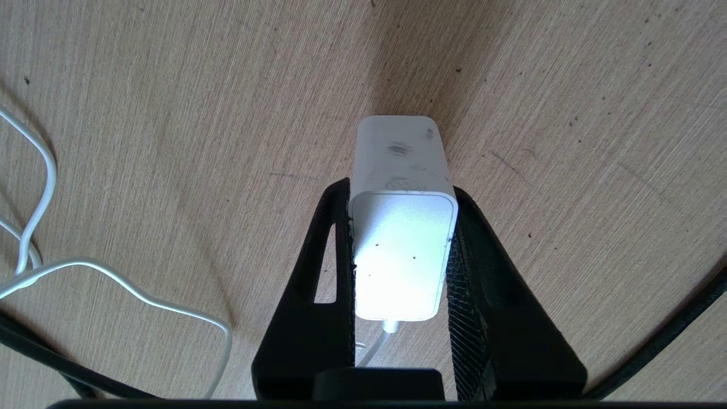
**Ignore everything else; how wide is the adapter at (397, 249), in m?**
0.030 meters

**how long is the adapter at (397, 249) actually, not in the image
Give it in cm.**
7.0 centimeters

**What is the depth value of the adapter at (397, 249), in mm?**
109 millimeters

